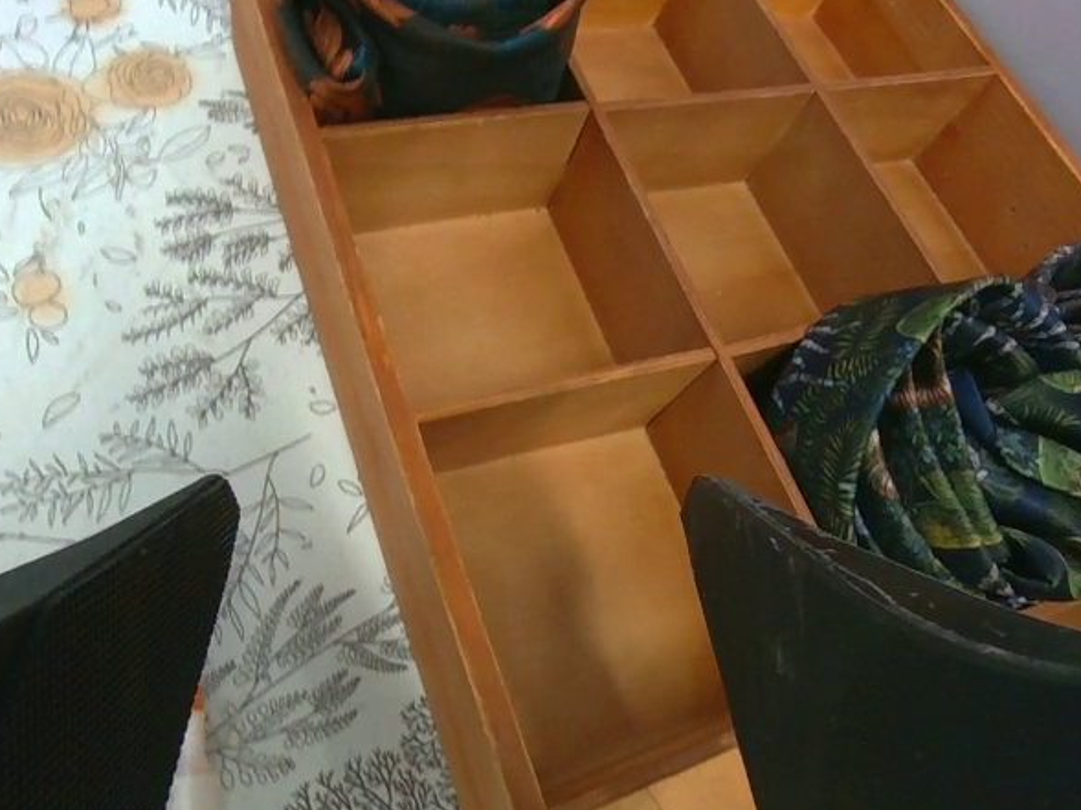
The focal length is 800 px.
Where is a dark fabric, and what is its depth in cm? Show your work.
Position in the image: (426, 32)
Opposite edges: (283, 37), (573, 37)
Size in pixels = 573 - 283 = 290 px
Physical size: about 7.7 cm
Distance from the camera = focal length * physical size / size in pixels = 800 * 7.7 / 290 = 21.2 cm
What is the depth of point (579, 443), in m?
0.233
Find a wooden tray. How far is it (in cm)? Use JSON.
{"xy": [579, 254], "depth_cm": 25.4}
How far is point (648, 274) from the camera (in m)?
0.220
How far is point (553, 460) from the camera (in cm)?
22.9
